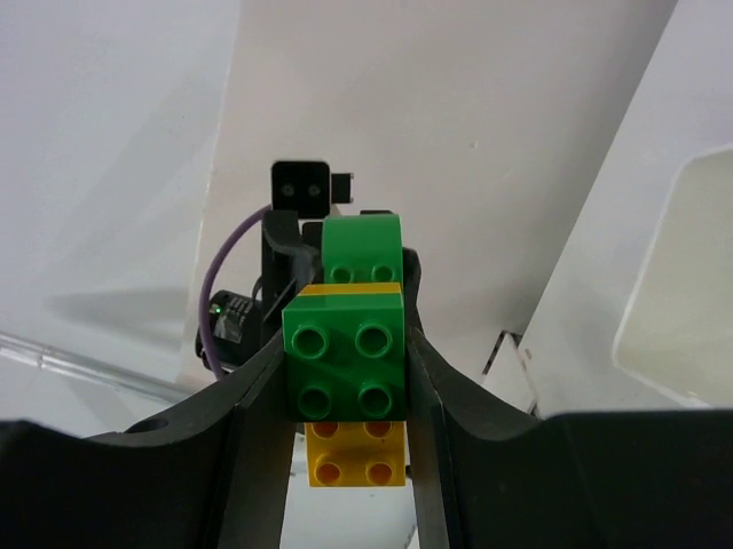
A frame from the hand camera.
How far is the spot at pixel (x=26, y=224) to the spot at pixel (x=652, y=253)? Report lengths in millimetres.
971 mm
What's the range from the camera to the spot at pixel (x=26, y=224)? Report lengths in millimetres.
820 mm
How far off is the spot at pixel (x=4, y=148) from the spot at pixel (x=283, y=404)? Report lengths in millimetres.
934 mm
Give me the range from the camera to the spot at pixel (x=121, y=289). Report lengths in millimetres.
853 mm
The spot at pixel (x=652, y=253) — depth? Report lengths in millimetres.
286 mm
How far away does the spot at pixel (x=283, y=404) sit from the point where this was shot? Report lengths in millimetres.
112 mm
